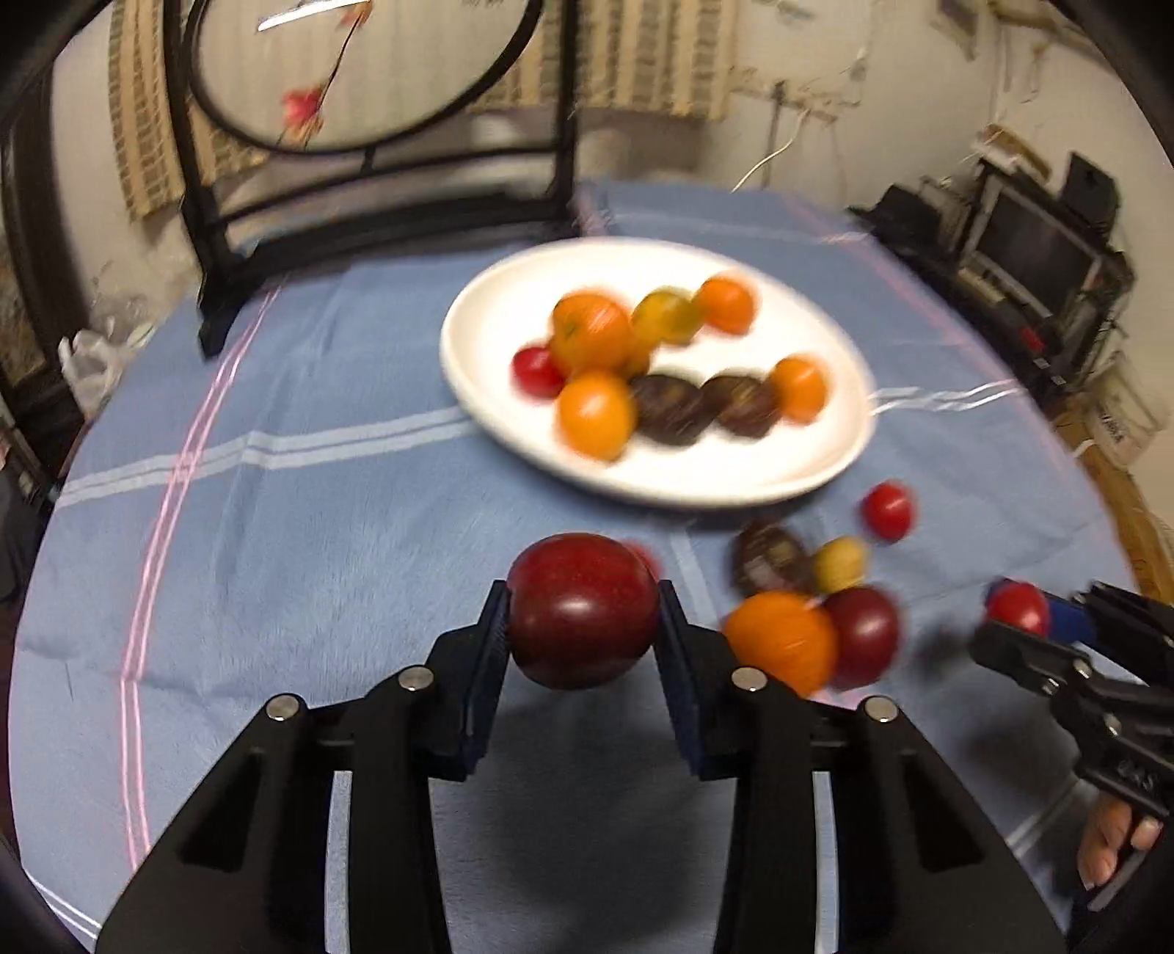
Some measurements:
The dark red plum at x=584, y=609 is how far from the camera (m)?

0.092 m, roughly.

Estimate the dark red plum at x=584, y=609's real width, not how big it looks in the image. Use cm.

Just about 3.5 cm.

